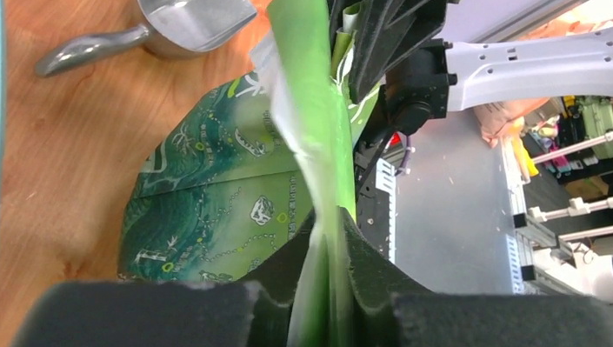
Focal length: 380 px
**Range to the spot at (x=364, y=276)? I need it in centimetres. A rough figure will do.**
8 cm

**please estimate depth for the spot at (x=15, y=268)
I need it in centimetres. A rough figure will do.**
25 cm

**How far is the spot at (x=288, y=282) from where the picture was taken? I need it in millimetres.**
79 mm

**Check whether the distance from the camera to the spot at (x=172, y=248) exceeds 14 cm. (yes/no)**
yes

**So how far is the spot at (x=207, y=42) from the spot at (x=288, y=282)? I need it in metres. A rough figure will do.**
0.35 m

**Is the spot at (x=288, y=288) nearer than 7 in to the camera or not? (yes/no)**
yes

